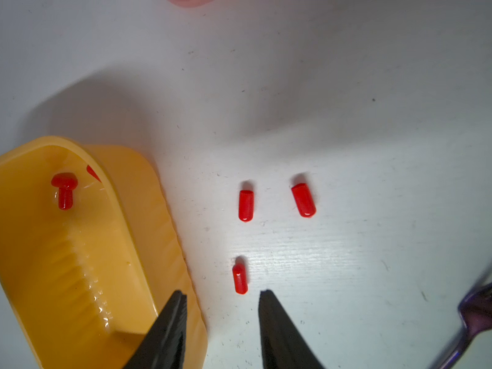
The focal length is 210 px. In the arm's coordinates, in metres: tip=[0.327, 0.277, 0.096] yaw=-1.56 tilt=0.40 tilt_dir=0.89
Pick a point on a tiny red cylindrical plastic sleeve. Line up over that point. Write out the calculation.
Tiny red cylindrical plastic sleeve: pixel (302, 195)
Going straight down, the gripper lands at: (252, 225)
Offset right in the image ≈ 0.036 m
Offset up in the image ≈ 0.029 m
Image right, in the arm's axes = (cos(yaw), sin(yaw)) = (cos(-1.56), sin(-1.56)) = (0.011, -1.000)
Image up, in the arm's axes = (-sin(yaw), cos(yaw)) = (1.000, 0.011)
Move = offset right × image right + offset up × image up = 0.036 × (0.011, -1.000) + 0.029 × (1.000, 0.011) = (0.029, -0.036) m
New position = tip + move = (0.327, 0.277) + (0.029, -0.036) = (0.356, 0.241) m
Distance to move = √(0.029² + (-0.036)²) = 0.046 m
Lined up to begin with (within 0.02 m)? 0.046 ≥ 0.02, so no
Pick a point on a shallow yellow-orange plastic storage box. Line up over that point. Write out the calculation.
Shallow yellow-orange plastic storage box: pixel (89, 264)
Going straight down, the gripper lands at: (252, 225)
Offset right in the image ≈ -0.187 m
Offset up in the image ≈ -0.069 m
Image right, in the arm's axes = (cos(yaw), sin(yaw)) = (cos(-1.56), sin(-1.56)) = (0.011, -1.000)
Image up, in the arm's axes = (-sin(yaw), cos(yaw)) = (1.000, 0.011)
Move = offset right × image right + offset up × image up = -0.187 × (0.011, -1.000) + (-0.069) × (1.000, 0.011) = (-0.071, 0.186) m
New position = tip + move = (0.327, 0.277) + (-0.071, 0.186) = (0.256, 0.463) m
Distance to move = √((-0.071)² + 0.186²) = 0.199 m
Lined up to begin with (within 0.02 m)? 0.199 ≥ 0.02, so no
